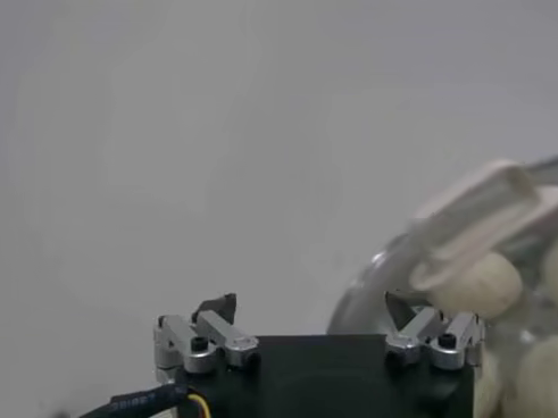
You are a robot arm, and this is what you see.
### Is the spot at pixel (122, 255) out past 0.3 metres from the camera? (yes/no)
Yes.

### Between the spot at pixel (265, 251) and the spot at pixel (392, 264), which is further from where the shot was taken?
The spot at pixel (265, 251).

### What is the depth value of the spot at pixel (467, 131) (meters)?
0.557 metres.

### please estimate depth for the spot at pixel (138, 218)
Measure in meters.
0.565 metres.

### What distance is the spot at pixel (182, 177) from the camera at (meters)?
0.555 metres.

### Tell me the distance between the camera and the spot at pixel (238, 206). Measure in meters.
0.565 metres.

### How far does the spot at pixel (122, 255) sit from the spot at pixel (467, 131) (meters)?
0.559 metres.

